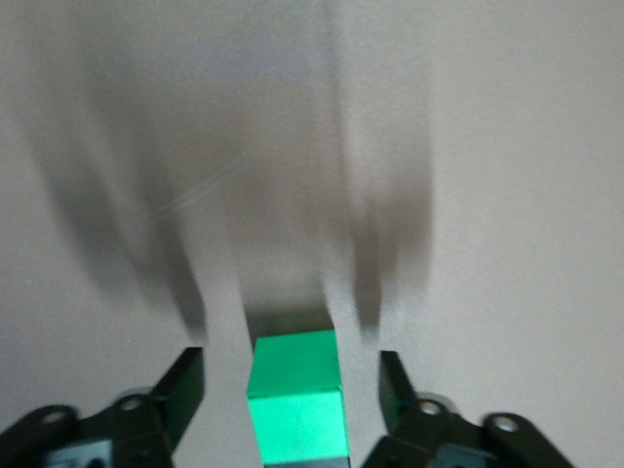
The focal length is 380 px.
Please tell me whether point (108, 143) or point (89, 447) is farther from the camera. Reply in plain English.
Looks like point (108, 143).

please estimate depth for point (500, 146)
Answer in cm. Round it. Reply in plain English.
Close to 14 centimeters.

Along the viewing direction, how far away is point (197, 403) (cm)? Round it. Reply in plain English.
I'd say 15 centimeters.

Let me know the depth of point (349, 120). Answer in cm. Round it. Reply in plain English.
Its depth is about 13 centimeters.

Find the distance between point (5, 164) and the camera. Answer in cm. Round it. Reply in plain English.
14 centimeters from the camera.

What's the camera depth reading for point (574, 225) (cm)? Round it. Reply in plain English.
Approximately 15 centimeters.

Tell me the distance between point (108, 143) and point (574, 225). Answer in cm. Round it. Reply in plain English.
Approximately 18 centimeters.

